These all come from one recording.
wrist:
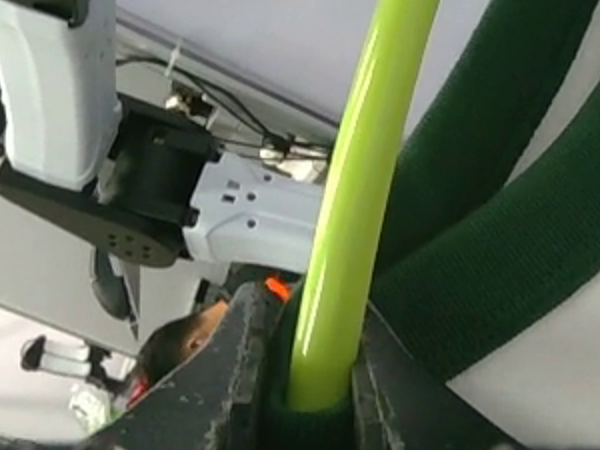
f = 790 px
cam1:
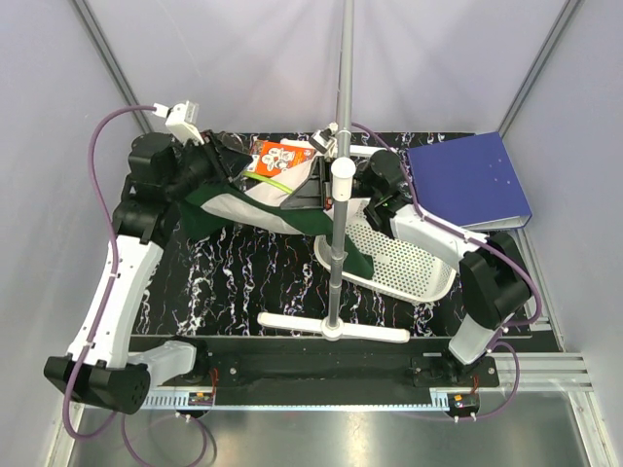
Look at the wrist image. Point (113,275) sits 78.1 cm from the camera.
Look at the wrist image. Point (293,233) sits 50.4 cm from the camera.
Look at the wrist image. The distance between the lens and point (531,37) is 16.8 cm.
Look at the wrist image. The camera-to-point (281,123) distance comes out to 85.0 cm.
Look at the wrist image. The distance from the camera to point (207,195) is 51.2 cm.
